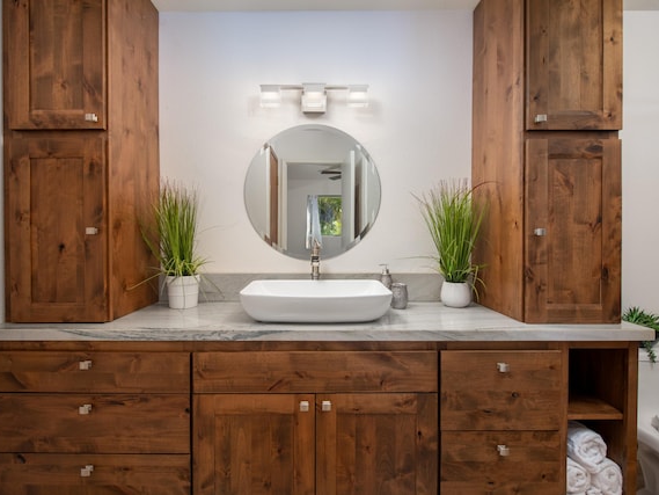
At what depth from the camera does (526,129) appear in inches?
62.7

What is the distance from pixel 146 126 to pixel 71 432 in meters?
1.38

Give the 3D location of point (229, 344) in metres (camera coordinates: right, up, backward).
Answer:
(-0.38, -0.37, -1.47)

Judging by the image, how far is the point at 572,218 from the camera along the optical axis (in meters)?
1.60

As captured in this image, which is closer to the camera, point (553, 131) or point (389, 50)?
point (553, 131)

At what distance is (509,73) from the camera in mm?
1694

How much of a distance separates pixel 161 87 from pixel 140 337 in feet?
4.42

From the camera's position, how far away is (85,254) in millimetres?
1548

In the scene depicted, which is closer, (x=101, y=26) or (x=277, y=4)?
(x=101, y=26)

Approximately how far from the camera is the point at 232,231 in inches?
82.5

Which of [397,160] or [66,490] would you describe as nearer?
[66,490]

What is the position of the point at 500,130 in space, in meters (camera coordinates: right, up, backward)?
(0.76, 0.52, -1.77)

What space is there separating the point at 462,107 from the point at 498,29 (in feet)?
1.30

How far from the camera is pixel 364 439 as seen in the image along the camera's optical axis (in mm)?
1483

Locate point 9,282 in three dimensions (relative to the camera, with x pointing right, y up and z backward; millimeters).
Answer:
(-1282, -139, -1526)

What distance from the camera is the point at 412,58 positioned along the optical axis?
210 cm

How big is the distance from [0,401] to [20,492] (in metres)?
0.35

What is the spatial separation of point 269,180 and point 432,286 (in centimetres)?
104

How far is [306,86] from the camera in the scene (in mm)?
2007

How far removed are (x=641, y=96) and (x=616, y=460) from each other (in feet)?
5.88

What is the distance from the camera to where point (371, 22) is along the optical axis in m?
2.09
